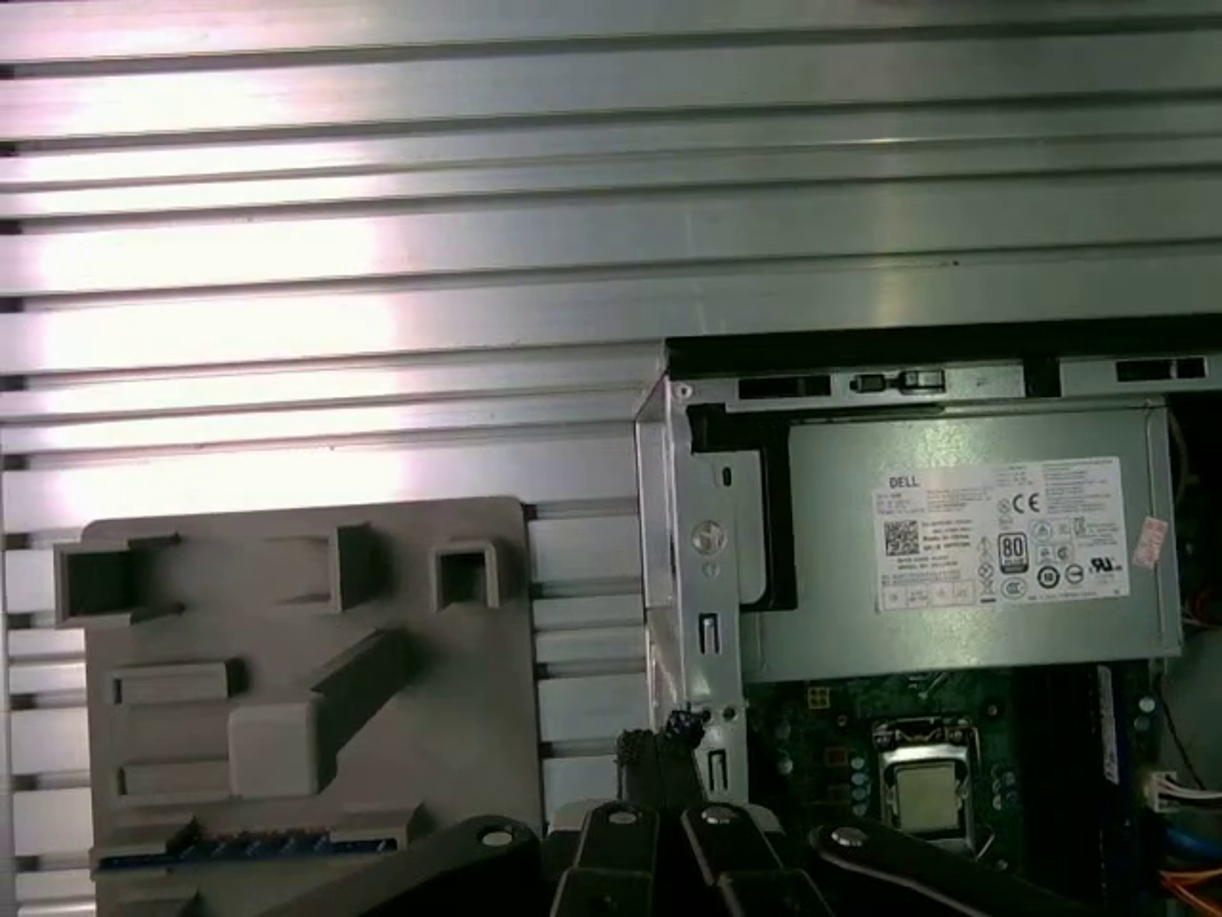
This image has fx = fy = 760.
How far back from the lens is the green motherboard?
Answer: around 362 millimeters
